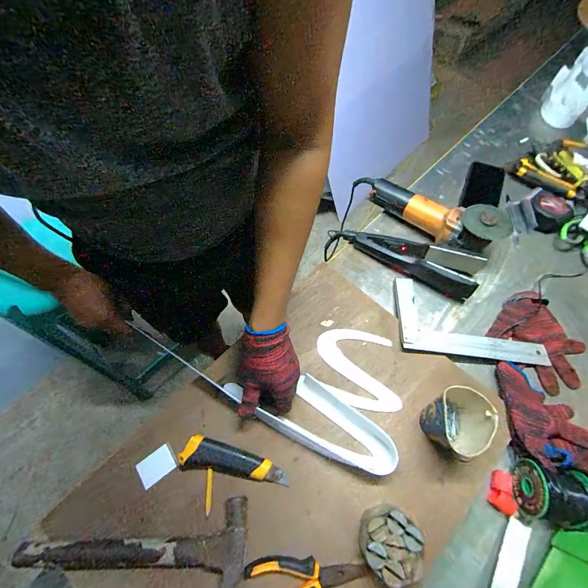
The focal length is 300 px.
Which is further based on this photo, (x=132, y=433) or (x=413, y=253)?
(x=413, y=253)

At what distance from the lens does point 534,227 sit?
2.040 ft

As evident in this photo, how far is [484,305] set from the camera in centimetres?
57.2

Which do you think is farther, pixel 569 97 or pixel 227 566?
pixel 569 97

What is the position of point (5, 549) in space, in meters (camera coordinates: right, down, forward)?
(-1.002, 0.888, 1.029)

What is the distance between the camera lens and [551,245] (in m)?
0.621

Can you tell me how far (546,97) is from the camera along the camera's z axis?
0.805 meters

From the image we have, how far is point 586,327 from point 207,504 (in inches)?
28.71

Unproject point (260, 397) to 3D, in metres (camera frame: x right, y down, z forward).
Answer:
(-0.048, 0.148, 0.423)

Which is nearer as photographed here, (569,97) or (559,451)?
(559,451)

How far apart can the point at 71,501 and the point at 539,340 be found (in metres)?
0.780

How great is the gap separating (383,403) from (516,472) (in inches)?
8.11

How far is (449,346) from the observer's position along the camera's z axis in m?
0.514

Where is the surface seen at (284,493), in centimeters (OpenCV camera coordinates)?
(-1.4, 29.0, 43.0)

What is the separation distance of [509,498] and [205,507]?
42.9 centimetres

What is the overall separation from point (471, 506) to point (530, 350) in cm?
27.7

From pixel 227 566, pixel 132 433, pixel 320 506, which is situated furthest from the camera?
pixel 132 433

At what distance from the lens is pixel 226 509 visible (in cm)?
41.0

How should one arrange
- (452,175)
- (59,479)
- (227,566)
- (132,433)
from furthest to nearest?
1. (59,479)
2. (452,175)
3. (132,433)
4. (227,566)

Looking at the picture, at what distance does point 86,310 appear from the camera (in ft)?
1.578

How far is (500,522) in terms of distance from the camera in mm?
418

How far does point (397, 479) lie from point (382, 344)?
0.202 meters

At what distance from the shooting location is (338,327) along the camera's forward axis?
0.535 m
